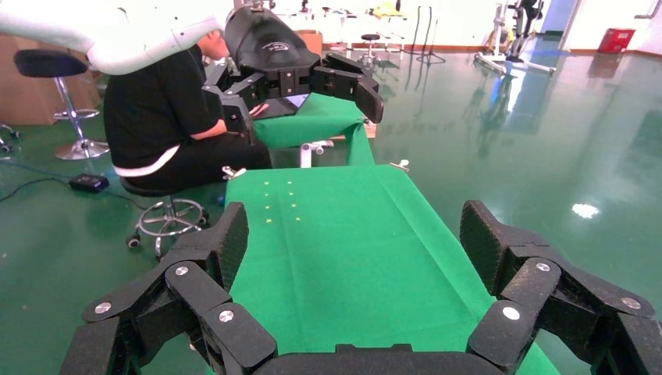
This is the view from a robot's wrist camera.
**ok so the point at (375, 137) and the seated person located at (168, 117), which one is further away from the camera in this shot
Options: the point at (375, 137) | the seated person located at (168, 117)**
the point at (375, 137)

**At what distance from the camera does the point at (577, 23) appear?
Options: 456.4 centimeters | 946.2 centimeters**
456.4 centimeters

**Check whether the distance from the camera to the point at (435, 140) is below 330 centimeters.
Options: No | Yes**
Yes

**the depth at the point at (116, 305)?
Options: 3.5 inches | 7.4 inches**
3.5 inches

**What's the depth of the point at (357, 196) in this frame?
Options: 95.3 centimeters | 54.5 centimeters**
95.3 centimeters

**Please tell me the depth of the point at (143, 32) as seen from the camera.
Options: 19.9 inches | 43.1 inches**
19.9 inches

